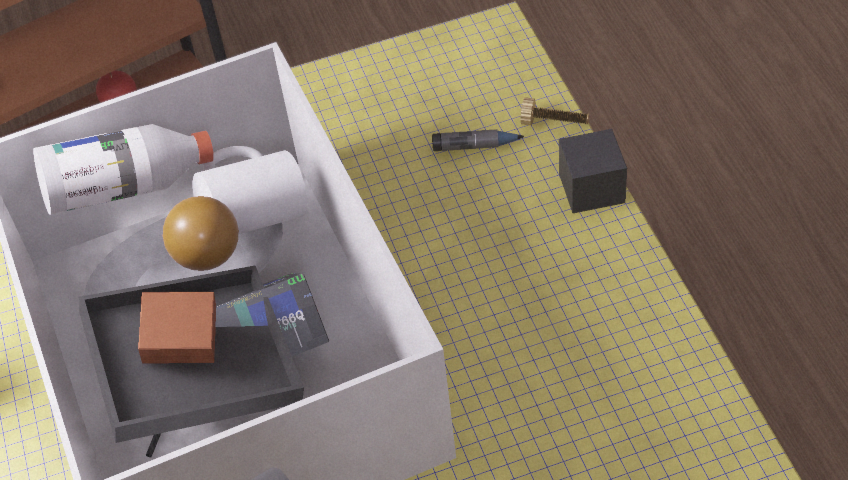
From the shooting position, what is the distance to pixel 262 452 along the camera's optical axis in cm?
110.9

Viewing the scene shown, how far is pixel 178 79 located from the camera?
132.8cm

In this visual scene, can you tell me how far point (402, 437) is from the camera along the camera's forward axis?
1.179 m

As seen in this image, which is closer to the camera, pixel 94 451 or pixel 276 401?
pixel 276 401

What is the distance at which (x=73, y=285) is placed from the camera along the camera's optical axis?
139.5cm

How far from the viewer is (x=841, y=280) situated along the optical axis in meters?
2.337

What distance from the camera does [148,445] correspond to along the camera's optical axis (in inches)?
50.00

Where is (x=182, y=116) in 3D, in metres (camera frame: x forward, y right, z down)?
(1.361, -0.235, -0.120)

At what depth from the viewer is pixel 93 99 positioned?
2445mm

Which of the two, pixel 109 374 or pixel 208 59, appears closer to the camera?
pixel 109 374

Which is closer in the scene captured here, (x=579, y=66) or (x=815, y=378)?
(x=815, y=378)

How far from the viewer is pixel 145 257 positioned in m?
1.381

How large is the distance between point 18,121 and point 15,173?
4.827 feet

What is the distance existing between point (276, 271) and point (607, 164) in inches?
13.50

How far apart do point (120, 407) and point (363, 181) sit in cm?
41.5

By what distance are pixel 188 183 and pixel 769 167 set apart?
1.379 meters

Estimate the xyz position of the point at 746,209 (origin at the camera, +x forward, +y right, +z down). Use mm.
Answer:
(2449, 565, -53)
